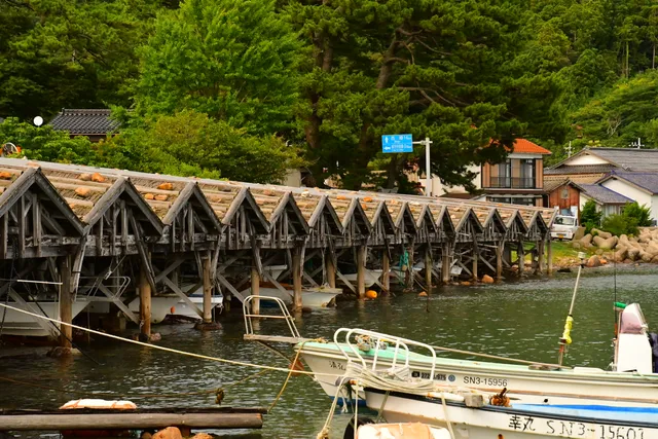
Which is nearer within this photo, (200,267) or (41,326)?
(41,326)

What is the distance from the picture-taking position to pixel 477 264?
5784cm

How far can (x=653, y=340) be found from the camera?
19281 mm

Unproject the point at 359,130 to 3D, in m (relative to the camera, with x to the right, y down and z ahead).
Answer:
(1.71, -5.05, 62.25)

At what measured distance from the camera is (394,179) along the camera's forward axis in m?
64.0

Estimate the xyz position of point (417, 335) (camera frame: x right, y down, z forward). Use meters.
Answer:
(2.68, 3.50, 33.28)

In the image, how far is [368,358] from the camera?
19.4 metres

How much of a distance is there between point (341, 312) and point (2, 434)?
900 inches

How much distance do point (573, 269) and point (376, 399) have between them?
155 feet

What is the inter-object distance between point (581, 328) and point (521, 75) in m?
30.5

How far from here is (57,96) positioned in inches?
2675

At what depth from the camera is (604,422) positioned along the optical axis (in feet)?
55.8

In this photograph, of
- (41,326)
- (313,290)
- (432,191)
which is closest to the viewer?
(41,326)

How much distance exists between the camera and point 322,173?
63562 mm

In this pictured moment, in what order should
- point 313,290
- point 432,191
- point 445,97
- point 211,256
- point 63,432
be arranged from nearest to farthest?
1. point 63,432
2. point 211,256
3. point 313,290
4. point 445,97
5. point 432,191

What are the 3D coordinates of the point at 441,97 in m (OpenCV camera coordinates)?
(6.30, -6.84, 61.69)

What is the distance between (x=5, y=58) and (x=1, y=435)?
167 feet

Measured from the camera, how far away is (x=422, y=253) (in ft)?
179

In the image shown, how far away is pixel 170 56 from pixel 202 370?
3222 cm

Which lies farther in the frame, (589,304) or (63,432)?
(589,304)

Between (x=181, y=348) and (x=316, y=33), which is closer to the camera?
(x=181, y=348)

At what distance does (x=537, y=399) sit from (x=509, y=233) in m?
40.0

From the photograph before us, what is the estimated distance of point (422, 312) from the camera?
40.2 meters
